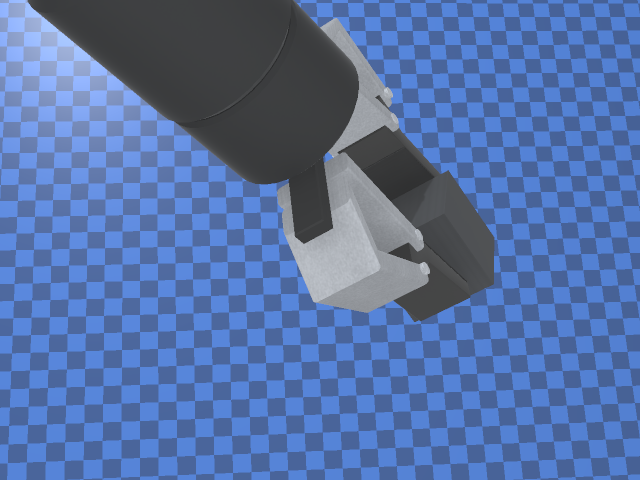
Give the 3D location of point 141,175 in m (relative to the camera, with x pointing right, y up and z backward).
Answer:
(-0.106, 0.038, -0.654)

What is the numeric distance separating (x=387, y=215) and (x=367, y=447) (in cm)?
26.7

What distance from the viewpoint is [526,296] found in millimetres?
650

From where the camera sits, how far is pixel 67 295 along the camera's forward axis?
627 mm

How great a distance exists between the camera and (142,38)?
31.2 centimetres

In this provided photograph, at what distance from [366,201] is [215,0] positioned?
0.092 metres

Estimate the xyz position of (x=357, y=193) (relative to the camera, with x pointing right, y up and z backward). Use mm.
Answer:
(13, 16, -370)

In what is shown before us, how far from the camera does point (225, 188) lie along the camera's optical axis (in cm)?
65.6

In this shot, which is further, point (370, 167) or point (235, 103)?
point (370, 167)

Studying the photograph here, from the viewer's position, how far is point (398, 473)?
61.1cm

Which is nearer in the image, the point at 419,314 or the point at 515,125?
the point at 419,314

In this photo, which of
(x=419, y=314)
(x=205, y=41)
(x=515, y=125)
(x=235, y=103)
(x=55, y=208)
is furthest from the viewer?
(x=515, y=125)

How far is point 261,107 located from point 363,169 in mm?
107

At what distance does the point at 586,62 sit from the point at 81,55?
1.044 feet

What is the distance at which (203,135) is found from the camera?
35.2 cm

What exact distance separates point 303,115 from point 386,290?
0.067m

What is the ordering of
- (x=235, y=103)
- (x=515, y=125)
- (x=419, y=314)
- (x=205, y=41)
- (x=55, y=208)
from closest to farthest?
(x=205, y=41)
(x=235, y=103)
(x=419, y=314)
(x=55, y=208)
(x=515, y=125)

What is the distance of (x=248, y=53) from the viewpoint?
1.075 feet

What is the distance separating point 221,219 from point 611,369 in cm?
24.4

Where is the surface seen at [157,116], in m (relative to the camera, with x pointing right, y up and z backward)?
(-0.098, 0.075, -0.667)

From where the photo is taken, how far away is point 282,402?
0.618 m

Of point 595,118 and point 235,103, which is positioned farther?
point 595,118

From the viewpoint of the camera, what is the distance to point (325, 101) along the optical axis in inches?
13.87
